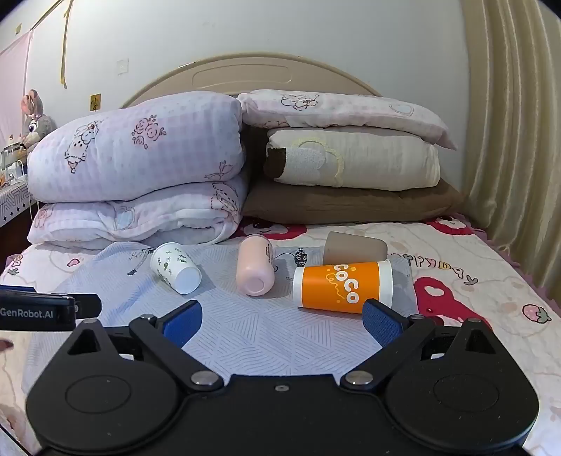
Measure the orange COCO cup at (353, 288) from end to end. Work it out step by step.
True span ≈ 13.3 cm
Edge pixels: (292, 293), (392, 285)
Span in pixels = sqrt((392 - 292)^2 + (293 - 285)^2) = 100 px
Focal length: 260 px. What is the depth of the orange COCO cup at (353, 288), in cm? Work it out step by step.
Depth = focal length * true span / span in pixels = 260 * 13.3 / 100 = 34.6 cm
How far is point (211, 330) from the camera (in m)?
0.34
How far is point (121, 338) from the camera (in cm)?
7.5
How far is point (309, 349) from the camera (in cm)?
30.7
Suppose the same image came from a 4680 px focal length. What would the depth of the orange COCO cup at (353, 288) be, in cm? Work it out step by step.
Depth = focal length * true span / span in pixels = 4680 * 13.3 / 100 = 622.4 cm
